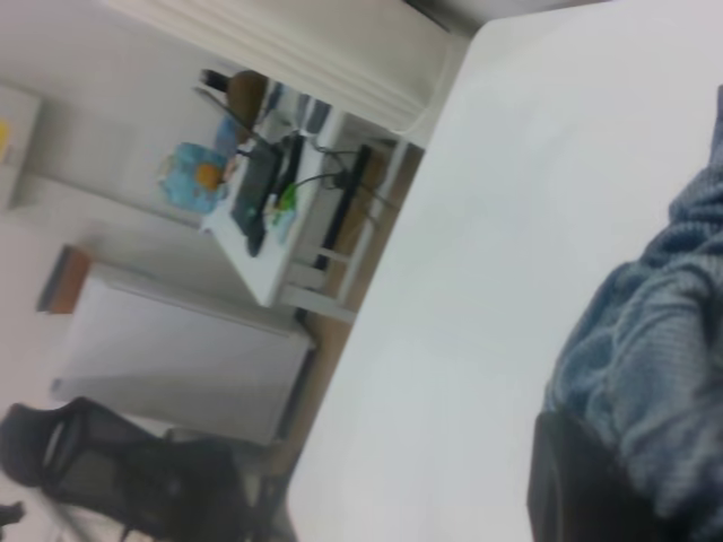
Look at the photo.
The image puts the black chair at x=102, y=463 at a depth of 2.5 meters.
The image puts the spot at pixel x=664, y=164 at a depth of 0.4 meters.
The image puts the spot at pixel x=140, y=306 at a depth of 2.8 meters.
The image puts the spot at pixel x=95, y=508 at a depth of 2.5 meters.
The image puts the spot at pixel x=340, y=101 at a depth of 0.9 meters.
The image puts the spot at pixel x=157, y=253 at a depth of 3.0 meters.
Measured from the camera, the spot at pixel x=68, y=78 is 2.7 meters away.
